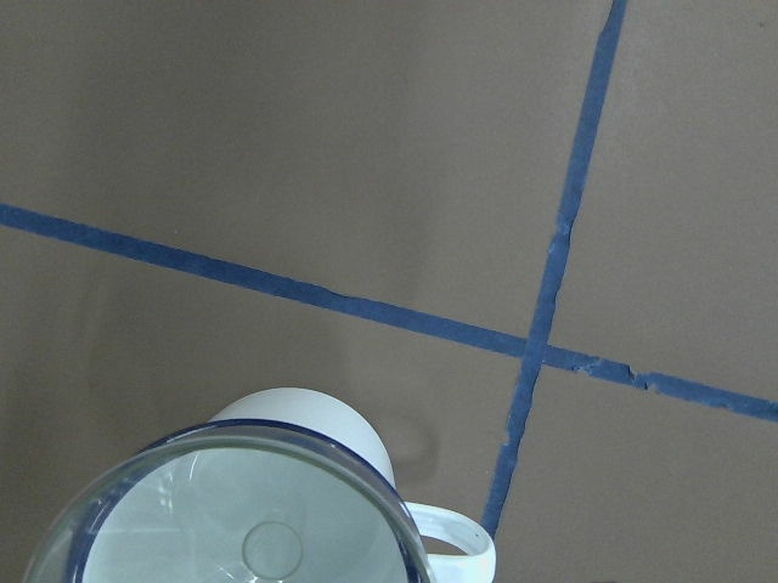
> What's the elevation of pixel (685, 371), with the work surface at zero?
about 0.0 centimeters
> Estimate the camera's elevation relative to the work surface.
about 26.5 centimeters
